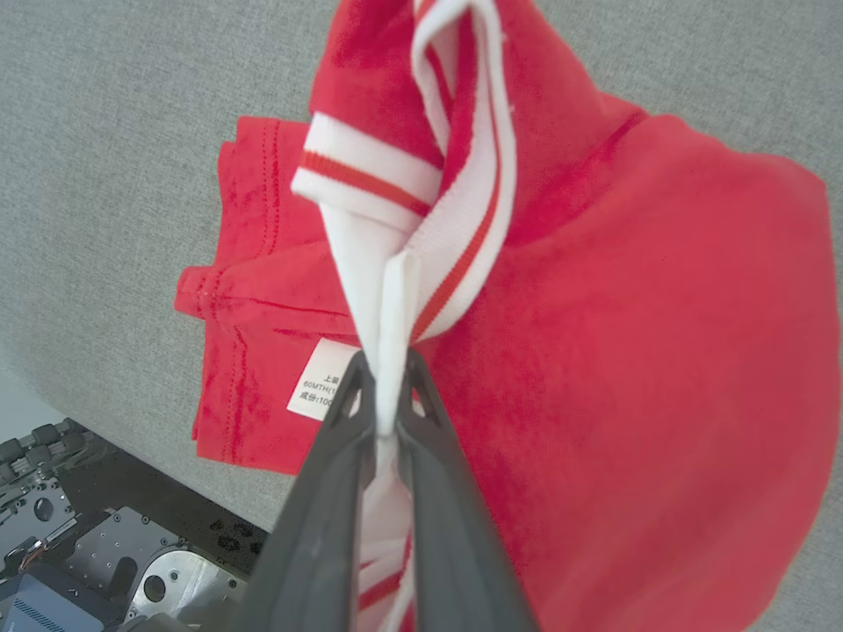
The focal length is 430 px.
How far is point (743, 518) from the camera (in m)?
0.165
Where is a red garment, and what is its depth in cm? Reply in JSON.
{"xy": [631, 352], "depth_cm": 16.2}
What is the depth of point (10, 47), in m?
0.212
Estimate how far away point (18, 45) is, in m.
0.211
